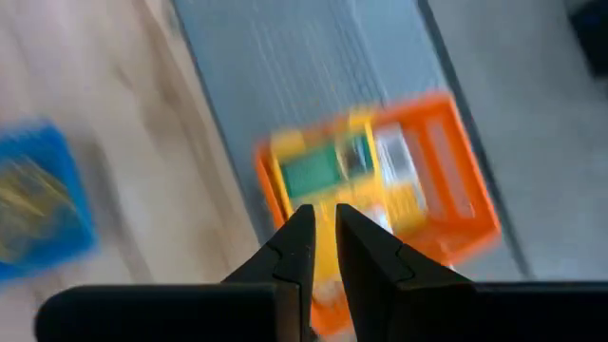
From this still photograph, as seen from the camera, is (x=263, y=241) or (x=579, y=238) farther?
(x=579, y=238)

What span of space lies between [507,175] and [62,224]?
75.94 inches

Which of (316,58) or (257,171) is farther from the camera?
(316,58)

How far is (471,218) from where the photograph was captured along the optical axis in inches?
9.02

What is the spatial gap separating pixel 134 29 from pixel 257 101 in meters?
0.206

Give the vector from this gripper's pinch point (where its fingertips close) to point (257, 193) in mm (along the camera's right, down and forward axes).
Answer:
(-43, -2, 111)

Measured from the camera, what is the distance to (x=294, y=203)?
0.216m

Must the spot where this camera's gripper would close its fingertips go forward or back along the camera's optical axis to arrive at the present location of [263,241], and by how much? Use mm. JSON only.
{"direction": "forward", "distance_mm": 111}

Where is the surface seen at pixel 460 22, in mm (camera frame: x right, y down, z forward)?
(860, -812, 1689)

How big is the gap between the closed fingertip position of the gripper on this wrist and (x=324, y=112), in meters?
0.151

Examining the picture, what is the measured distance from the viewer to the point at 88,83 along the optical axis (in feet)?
1.023

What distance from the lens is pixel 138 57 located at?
0.330 metres

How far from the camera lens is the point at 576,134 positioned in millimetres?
1901

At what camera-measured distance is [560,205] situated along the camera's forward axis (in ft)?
5.849

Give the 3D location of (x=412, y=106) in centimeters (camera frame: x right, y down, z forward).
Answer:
(8.1, -4.7, 22.9)

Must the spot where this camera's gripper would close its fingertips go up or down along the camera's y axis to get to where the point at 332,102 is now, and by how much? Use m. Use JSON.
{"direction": "up", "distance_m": 0.073}

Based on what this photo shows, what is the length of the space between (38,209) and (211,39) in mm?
233

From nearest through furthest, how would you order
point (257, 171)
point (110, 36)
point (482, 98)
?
1. point (257, 171)
2. point (110, 36)
3. point (482, 98)

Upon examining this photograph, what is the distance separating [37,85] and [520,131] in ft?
6.820

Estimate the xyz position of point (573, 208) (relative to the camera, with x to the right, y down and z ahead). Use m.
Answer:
(1.594, 0.224, 1.816)

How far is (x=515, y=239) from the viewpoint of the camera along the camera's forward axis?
1643 millimetres

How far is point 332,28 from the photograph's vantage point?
0.255 meters

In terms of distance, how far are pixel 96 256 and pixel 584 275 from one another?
241.0cm

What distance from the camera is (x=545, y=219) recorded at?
1.733 m

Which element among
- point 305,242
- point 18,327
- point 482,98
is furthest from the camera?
point 482,98

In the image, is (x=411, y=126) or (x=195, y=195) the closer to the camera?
(x=411, y=126)

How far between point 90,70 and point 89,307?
1.174ft
